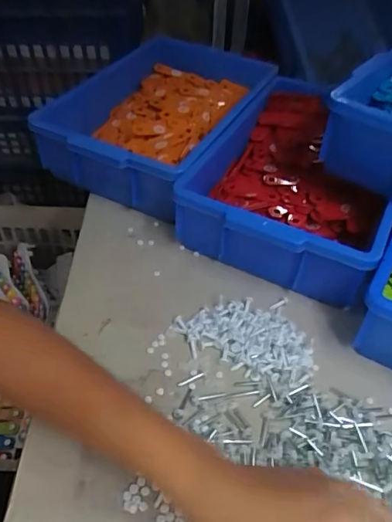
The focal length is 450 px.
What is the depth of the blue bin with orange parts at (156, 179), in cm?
71.7
